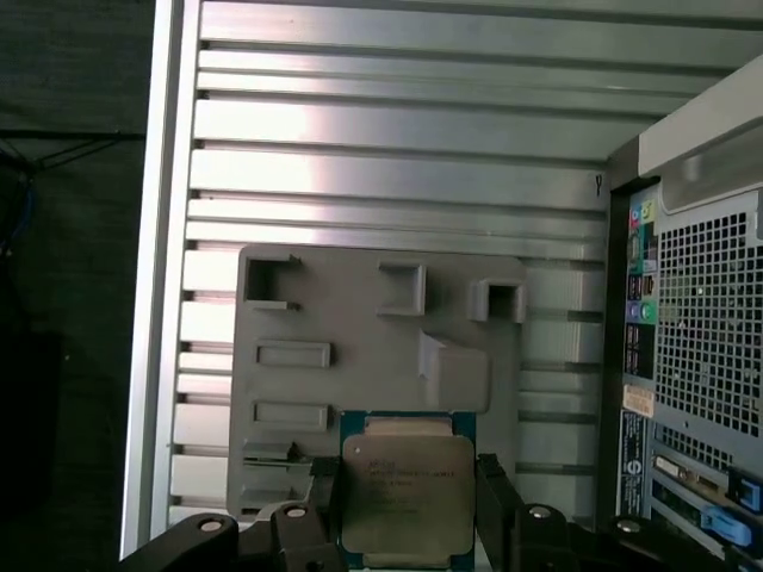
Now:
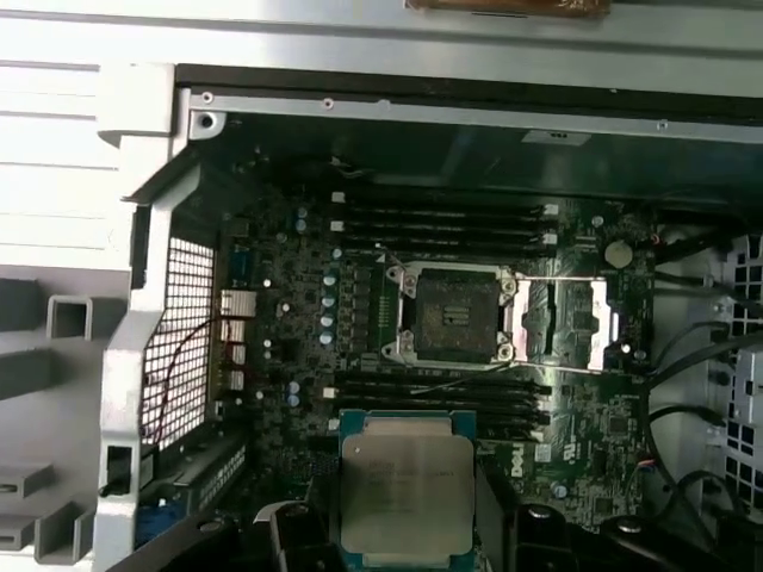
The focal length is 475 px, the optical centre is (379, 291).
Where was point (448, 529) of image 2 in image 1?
moved
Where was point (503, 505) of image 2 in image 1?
on the gripper
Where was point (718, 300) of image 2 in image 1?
out of view
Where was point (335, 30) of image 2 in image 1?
[704, 20]
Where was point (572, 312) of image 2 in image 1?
out of view
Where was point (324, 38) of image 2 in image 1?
[693, 29]
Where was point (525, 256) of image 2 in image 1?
out of view
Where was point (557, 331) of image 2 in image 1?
out of view
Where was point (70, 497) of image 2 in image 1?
hidden
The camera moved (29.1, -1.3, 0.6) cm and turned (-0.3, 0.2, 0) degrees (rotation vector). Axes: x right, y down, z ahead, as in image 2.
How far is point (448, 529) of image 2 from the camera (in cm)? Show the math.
Match in image 1: it moved, so can't triangulate
Estimated depth: about 15.0 cm
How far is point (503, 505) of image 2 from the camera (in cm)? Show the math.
Match in image 1: it moves with the camera, so can't triangulate
Estimated depth: about 11.7 cm
